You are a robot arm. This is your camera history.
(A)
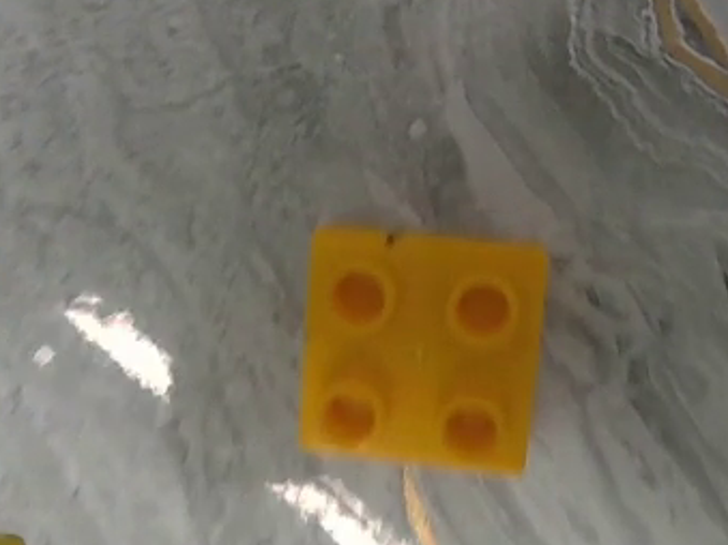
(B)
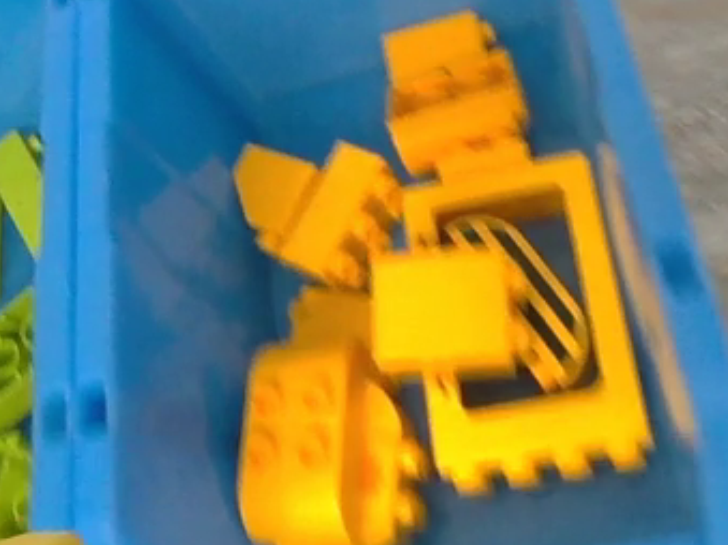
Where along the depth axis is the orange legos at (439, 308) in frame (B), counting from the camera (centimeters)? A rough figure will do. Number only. 24
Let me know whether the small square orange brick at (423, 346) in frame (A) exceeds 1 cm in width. Yes.
